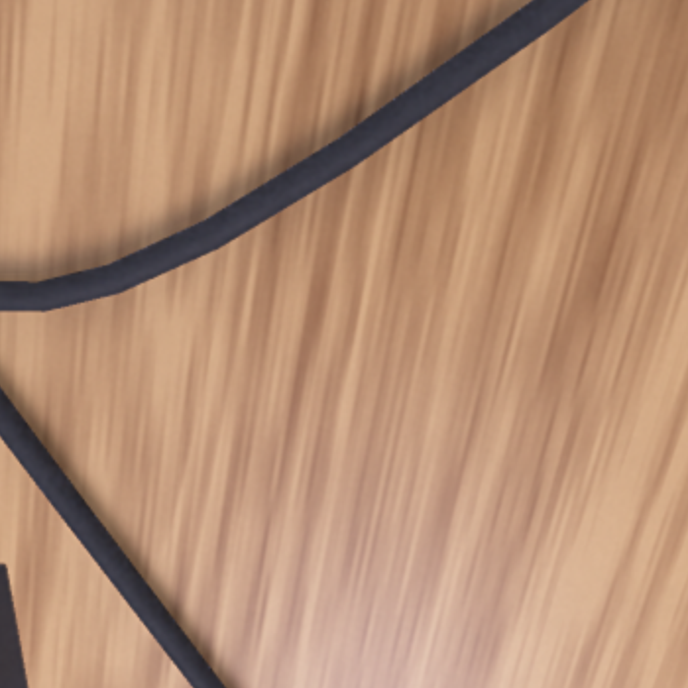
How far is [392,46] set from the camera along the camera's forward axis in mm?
169

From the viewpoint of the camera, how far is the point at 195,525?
198 mm

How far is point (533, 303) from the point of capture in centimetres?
18.2

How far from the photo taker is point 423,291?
18.2 cm

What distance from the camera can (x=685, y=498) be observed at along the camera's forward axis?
192 millimetres

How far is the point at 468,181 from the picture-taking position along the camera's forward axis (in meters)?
0.176

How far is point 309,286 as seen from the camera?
0.182 meters

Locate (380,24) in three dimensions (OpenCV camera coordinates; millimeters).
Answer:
(7, -56, 169)

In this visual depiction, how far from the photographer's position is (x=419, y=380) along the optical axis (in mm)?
187

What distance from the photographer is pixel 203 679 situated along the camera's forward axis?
203 millimetres
